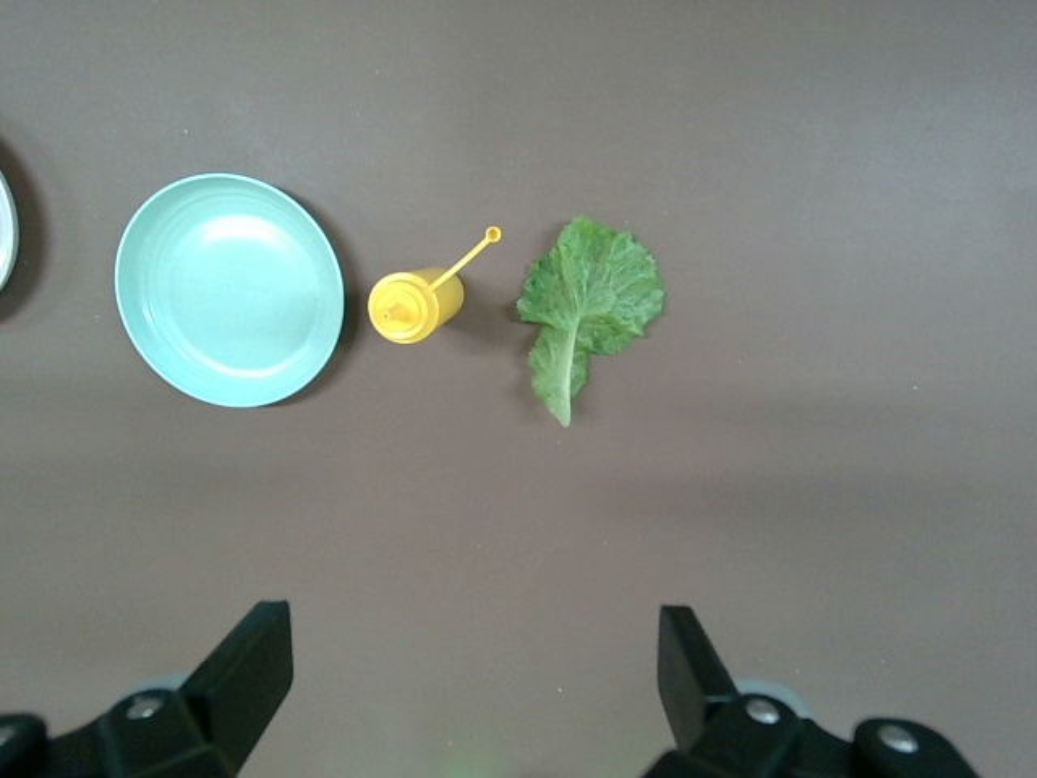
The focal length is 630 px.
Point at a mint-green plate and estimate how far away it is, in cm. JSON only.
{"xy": [229, 287], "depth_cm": 55.2}
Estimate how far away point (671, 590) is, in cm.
61.1
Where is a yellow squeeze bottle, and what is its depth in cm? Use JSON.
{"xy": [415, 303], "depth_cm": 40.4}
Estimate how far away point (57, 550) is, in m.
0.622
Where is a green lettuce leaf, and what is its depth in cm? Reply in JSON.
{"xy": [584, 310], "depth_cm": 53.2}
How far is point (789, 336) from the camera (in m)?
0.553
